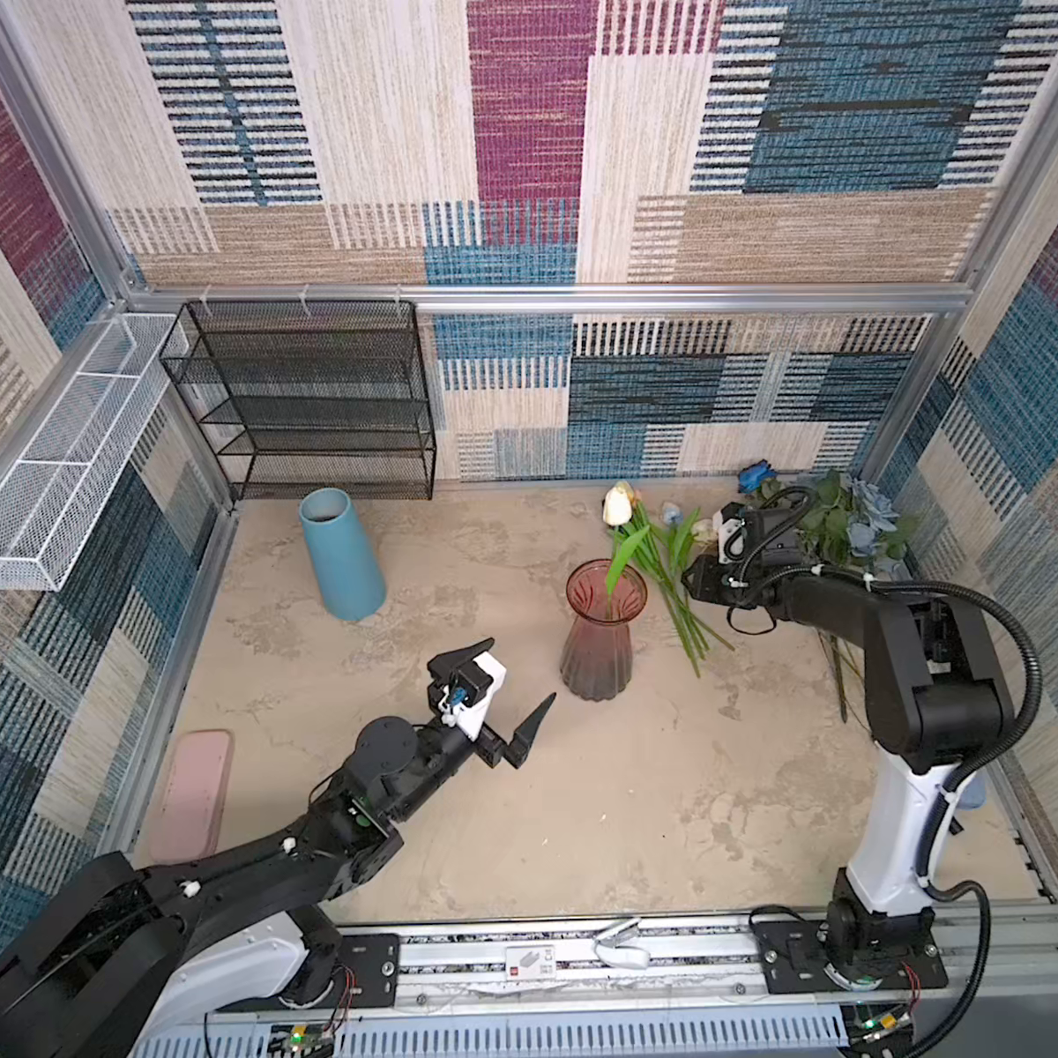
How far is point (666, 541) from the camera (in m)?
1.117
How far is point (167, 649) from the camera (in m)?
1.068
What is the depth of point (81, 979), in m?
0.440
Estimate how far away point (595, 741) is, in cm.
94.3
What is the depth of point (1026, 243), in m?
0.885
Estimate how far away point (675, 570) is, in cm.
107.8
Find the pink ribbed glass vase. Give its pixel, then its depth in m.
(595, 666), 1.017 m
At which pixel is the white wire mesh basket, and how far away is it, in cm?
(34, 533), 71.4 cm
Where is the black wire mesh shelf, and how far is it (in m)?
(292, 400), 1.129 m
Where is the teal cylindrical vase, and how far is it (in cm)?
(347, 575), 97.4 cm
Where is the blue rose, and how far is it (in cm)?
(749, 480), 119.0 cm
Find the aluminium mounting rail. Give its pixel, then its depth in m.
(1046, 964), 0.758 m
